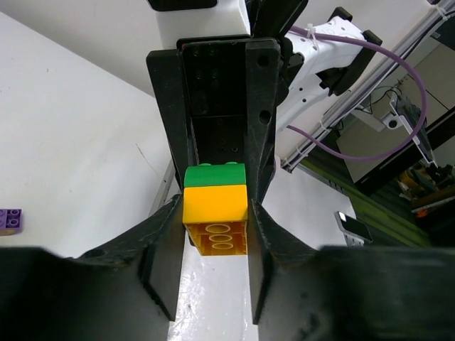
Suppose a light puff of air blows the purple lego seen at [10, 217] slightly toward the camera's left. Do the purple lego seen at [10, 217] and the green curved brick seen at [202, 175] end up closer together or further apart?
Further apart
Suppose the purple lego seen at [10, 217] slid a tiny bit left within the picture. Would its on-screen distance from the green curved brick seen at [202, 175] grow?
Yes
